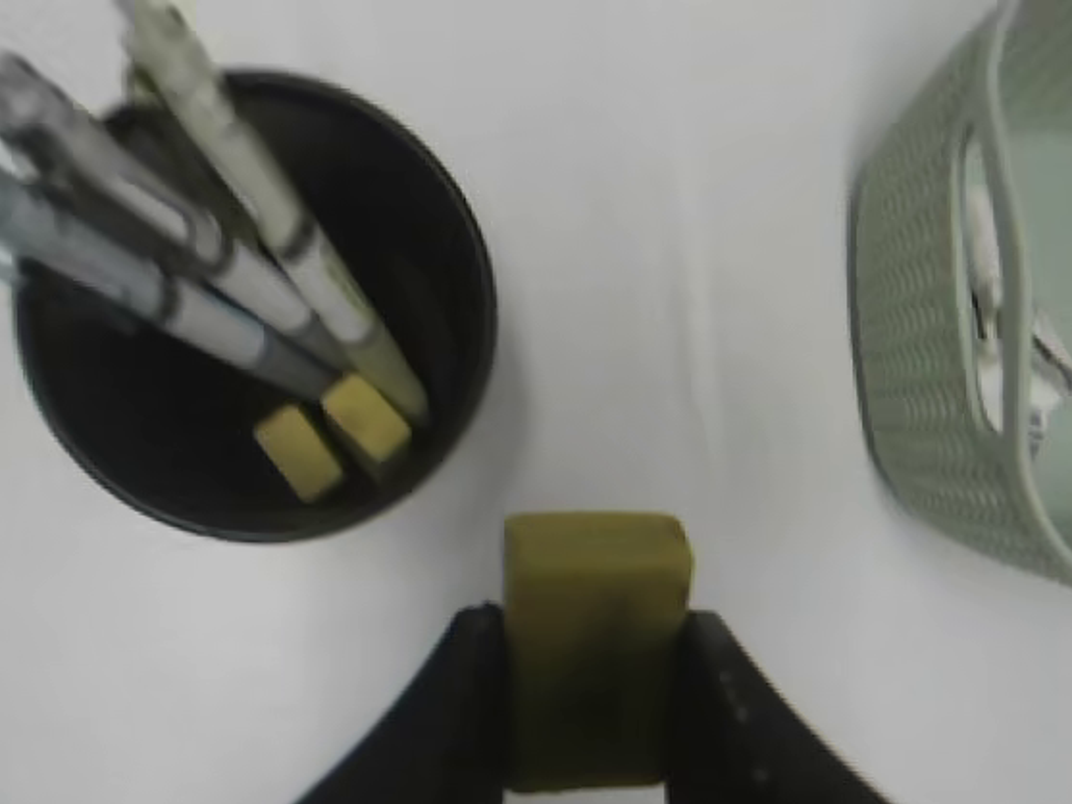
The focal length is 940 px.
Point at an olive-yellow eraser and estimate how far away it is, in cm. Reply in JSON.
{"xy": [593, 616], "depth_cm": 11.1}
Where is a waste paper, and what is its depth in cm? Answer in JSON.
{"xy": [1051, 374], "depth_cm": 29.8}
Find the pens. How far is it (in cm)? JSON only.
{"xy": [260, 281], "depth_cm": 18.7}
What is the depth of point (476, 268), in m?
0.178
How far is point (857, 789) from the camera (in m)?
0.079
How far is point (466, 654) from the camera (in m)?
0.103
